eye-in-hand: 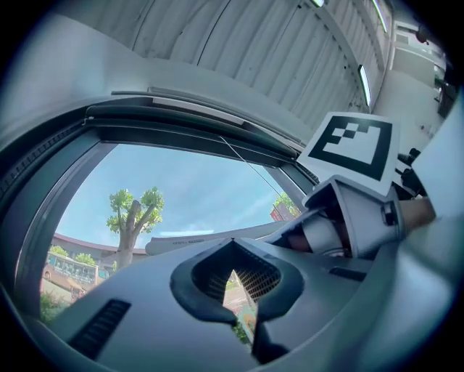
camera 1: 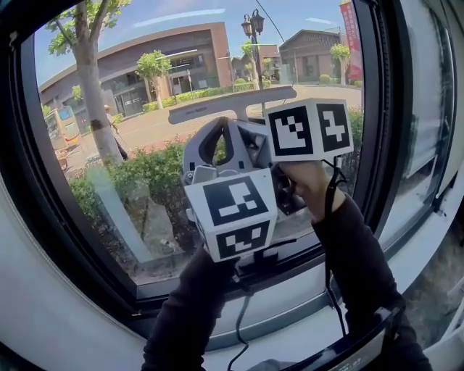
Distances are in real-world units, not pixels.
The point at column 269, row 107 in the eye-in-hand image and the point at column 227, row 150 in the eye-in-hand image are 1153mm apart.
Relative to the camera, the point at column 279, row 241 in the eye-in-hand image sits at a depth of 77mm.
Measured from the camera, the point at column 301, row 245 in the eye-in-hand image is 69mm away.
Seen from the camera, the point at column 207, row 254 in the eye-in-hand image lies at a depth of 71mm.
